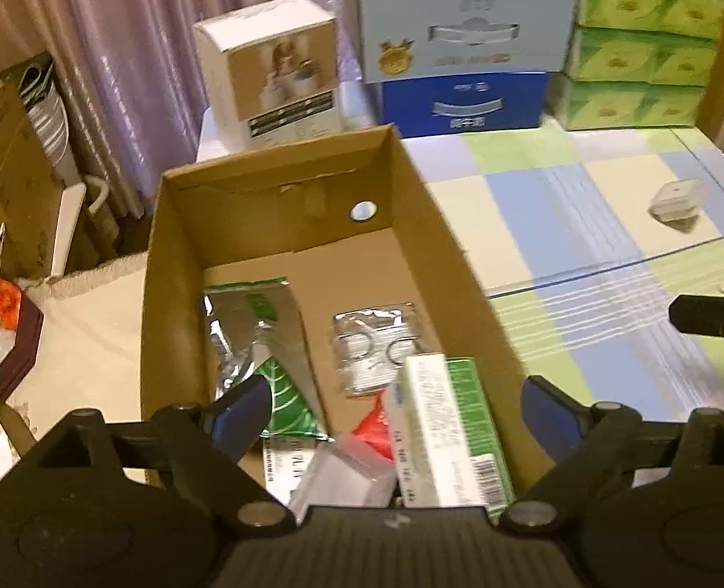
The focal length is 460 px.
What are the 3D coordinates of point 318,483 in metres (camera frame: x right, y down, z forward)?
(-0.031, 0.129, 0.294)

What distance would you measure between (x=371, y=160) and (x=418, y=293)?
130 millimetres

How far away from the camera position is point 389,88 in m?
0.52

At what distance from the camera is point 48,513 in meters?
0.05

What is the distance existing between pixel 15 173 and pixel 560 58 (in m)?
1.14

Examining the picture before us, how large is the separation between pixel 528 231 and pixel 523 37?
0.25 m

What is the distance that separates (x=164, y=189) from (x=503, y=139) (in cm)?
43.6

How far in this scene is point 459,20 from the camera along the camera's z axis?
45.5 centimetres

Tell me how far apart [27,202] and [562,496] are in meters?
1.21

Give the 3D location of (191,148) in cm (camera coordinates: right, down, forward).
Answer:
(-64.5, -53.3, 158.1)

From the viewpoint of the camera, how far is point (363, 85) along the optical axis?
2.178 ft

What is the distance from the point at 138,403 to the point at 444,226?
604 mm

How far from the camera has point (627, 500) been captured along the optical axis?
0.186 ft

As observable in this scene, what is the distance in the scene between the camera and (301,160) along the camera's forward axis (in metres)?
0.39

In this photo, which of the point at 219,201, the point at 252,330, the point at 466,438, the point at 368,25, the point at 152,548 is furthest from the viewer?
the point at 368,25

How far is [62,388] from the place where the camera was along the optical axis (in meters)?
0.69

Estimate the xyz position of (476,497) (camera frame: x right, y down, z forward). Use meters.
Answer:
(0.062, 0.115, 0.235)

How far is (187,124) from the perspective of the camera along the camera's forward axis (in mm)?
1494

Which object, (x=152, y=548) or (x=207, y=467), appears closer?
(x=152, y=548)

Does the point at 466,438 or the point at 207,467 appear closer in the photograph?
the point at 207,467

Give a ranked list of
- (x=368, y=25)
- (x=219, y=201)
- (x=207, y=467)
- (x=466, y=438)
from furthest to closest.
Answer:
(x=368, y=25) → (x=219, y=201) → (x=466, y=438) → (x=207, y=467)

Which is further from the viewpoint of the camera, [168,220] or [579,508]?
[168,220]

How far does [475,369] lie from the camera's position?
1.001ft
